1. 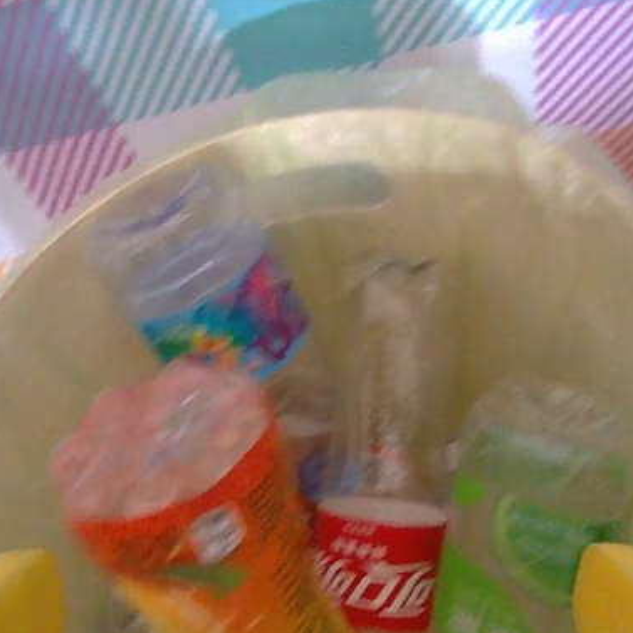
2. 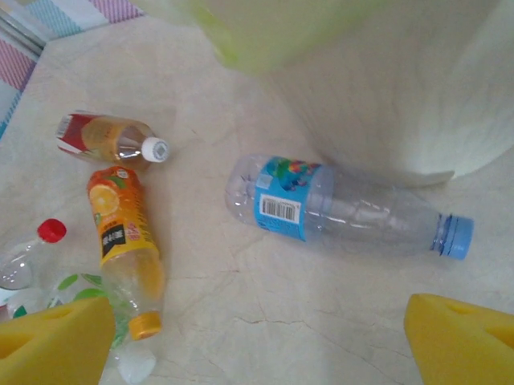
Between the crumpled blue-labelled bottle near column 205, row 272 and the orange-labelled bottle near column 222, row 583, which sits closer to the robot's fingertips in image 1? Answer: orange-labelled bottle
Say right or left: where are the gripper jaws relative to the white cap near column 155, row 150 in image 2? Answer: right
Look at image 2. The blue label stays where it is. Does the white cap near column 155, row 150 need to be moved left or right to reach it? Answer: right
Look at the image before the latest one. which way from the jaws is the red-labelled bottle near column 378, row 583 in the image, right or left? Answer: right
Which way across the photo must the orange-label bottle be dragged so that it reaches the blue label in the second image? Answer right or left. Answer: right
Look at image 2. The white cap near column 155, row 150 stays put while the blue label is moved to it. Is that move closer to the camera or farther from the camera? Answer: farther
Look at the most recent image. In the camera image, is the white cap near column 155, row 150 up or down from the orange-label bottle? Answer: up
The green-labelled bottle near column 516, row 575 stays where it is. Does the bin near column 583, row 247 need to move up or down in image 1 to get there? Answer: down
